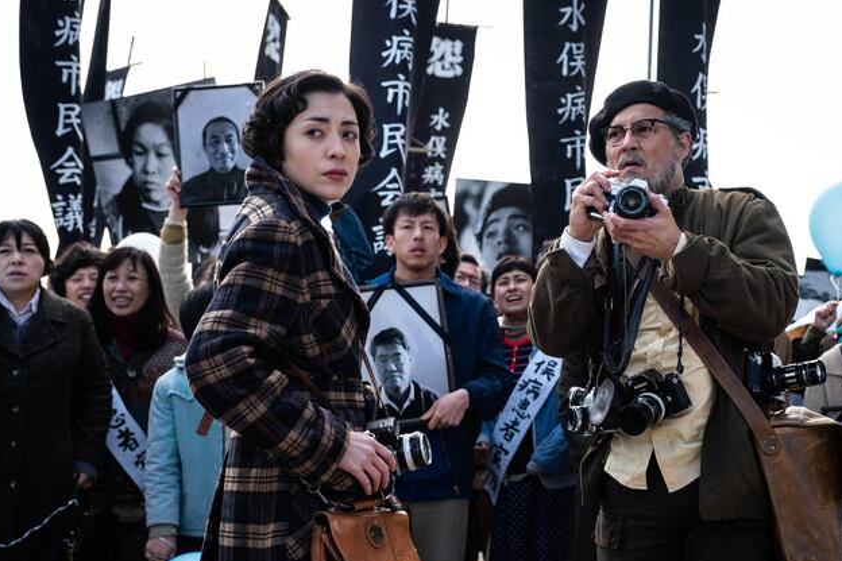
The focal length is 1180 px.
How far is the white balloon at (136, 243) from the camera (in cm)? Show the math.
Endpoints: (115, 246), (158, 266)
Real size ~ 28.6 cm
Apparent size = sqrt((158 - 115)**2 + (266 - 246)**2) = 47 px
Distance from the camera = focal length * real size / apparent size = 1180 * 28.6 / 47 = 718.0 cm
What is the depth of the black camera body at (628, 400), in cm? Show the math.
Endpoints: (565, 422), (689, 397)
Real size ~ 32.3 cm
Apparent size = sqrt((689 - 565)**2 + (422 - 397)**2) = 126 px
Distance from the camera = focal length * real size / apparent size = 1180 * 32.3 / 126 = 302.5 cm
